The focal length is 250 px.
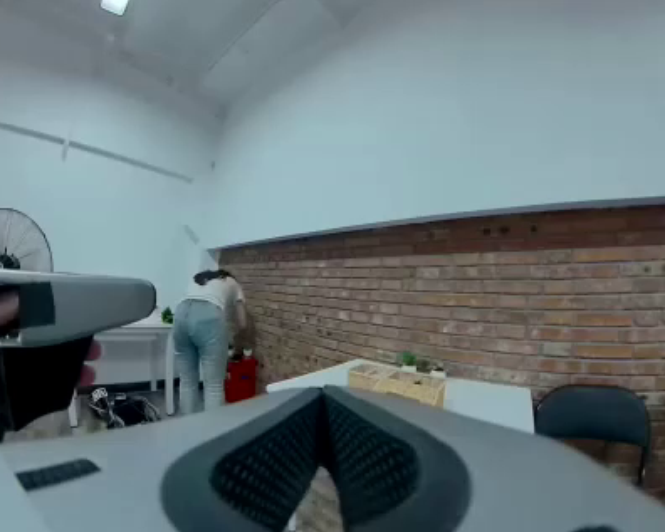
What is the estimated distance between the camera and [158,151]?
6.496 feet

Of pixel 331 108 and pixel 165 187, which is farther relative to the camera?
pixel 165 187

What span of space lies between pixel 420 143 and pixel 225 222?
1682mm

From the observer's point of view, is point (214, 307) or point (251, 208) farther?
point (251, 208)

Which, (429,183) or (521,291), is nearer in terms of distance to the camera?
(521,291)

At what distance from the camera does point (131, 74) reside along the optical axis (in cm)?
168.3

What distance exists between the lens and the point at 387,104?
1171 millimetres

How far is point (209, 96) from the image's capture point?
2315 mm

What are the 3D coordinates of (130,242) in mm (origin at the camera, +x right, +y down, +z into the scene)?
(-1740, -200, 1808)

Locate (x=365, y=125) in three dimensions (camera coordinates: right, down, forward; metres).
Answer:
(0.181, -0.758, 1.248)

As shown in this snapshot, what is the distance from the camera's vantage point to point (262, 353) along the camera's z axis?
5.746 ft

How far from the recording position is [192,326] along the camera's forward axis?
4.190ft

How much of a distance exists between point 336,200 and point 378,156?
1.021 ft

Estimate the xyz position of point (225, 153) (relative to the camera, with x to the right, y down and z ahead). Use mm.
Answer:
(-1070, -1139, 2296)

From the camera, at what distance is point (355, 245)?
137.3 centimetres

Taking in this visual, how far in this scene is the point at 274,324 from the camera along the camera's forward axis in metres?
1.711

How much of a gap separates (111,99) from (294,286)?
2.427 metres

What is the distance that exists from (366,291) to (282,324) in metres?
0.683

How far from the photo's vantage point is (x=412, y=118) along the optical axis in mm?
1076

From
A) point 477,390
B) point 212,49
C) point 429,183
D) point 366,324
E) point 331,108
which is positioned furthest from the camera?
point 212,49

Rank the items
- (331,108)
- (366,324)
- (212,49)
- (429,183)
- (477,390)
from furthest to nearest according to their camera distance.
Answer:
(212,49) → (331,108) → (366,324) → (429,183) → (477,390)

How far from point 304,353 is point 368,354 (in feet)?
1.478

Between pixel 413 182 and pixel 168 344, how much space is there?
1.941 metres
